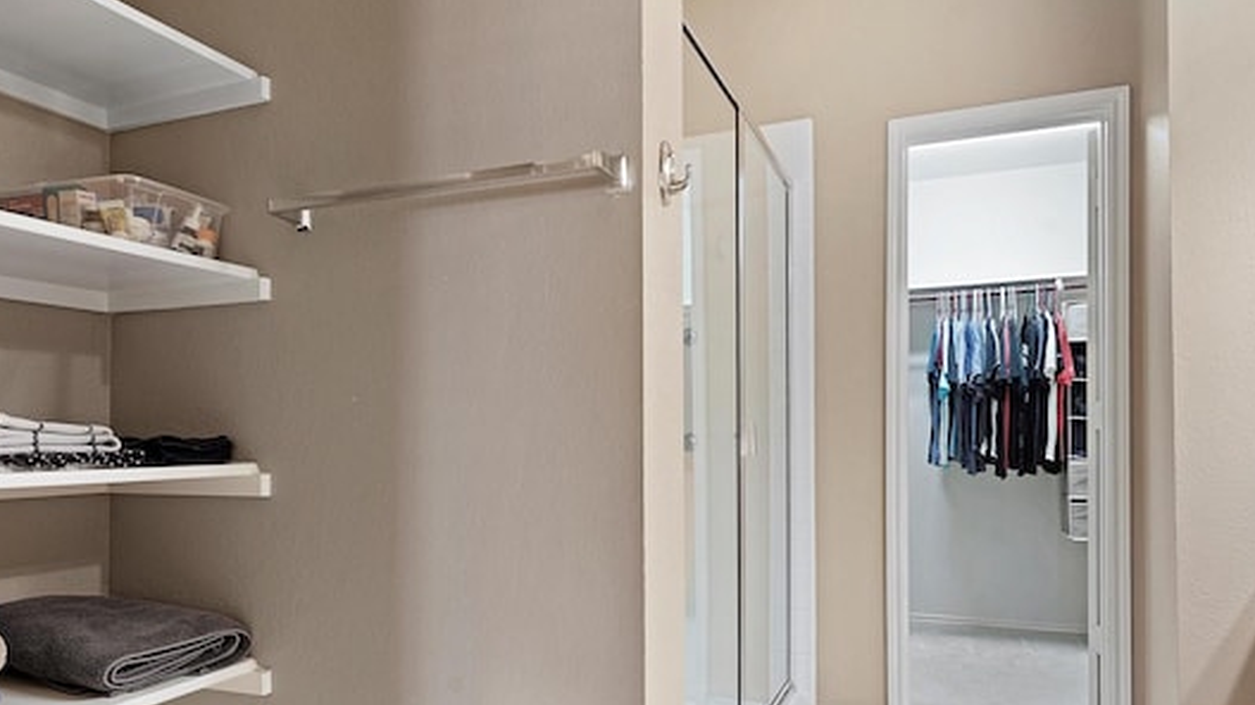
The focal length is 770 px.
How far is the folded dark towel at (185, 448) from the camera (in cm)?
130.5
